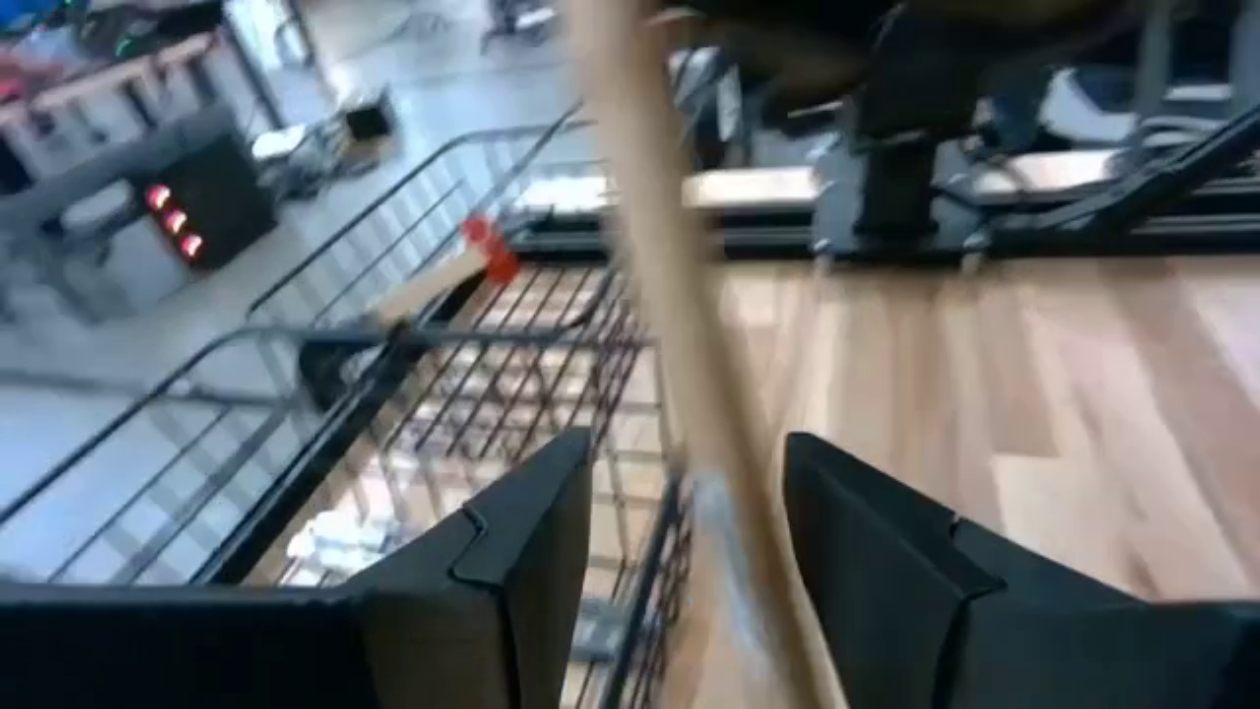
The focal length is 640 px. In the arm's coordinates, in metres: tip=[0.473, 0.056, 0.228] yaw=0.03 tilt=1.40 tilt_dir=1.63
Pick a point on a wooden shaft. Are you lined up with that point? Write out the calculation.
Wooden shaft: at (670, 314)
Spot straight below the gripper: (693, 470)
Gap right in the picture ≈ 0.001 m
Gap up in the picture ≈ -0.009 m, after correcting for the viewing angle (in raw pixels, the point is above the landing spot)
Picture right, in the arm's axes = (cos(yaw), sin(yaw)) = (cos(0.03), sin(0.03)) = (1.000, 0.030)
Picture up, in the arm's axes = (-sin(yaw), cos(yaw)) = (-0.030, 1.000)
Move = gap right · picture right + gap up · picture up = 0.001 · (1.000, 0.030) + (-0.009) · (-0.030, 1.000) = (0.001, -0.009) m
Target = tip + move = (0.473, 0.056) + (0.001, -0.009) = (0.474, 0.047) m
Distance to move = √(0.001² + (-0.009)²) = 0.009 m
Lined up (within 0.02 m)? 0.009 < 0.02, so yes
